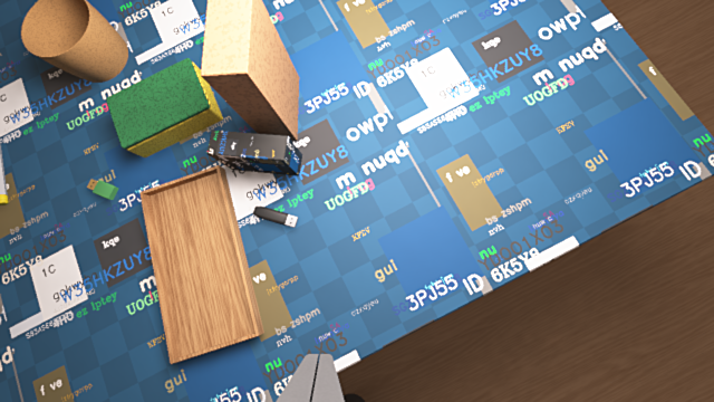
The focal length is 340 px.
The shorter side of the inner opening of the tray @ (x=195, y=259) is 9.5 cm.
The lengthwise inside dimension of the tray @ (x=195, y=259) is 19.4 cm.
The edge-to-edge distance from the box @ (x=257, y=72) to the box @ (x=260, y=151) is 1.2 cm.
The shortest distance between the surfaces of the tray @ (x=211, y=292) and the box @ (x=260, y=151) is 0.9 cm.
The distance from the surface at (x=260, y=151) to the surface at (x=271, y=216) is 8.0 cm.
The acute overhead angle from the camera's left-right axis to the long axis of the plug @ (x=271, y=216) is 17°.
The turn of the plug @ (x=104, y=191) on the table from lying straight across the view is 22°.
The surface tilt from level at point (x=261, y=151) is 0°.
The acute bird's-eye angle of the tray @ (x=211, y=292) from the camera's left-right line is 72°.
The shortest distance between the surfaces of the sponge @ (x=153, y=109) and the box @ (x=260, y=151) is 4.4 cm.
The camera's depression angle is 77°.
